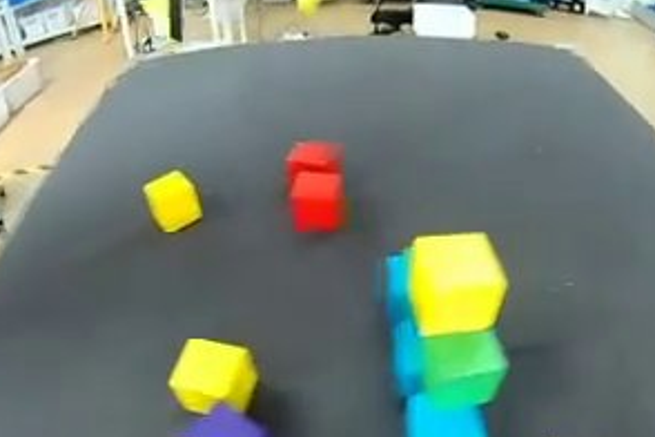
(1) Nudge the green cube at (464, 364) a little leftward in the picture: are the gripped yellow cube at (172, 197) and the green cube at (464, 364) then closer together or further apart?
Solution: Closer together.
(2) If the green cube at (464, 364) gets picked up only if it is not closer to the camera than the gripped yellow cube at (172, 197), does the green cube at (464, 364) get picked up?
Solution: No.
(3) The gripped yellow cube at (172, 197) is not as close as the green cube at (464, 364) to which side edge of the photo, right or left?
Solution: Right.
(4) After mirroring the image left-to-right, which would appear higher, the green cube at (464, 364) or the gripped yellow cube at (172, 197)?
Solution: The gripped yellow cube.
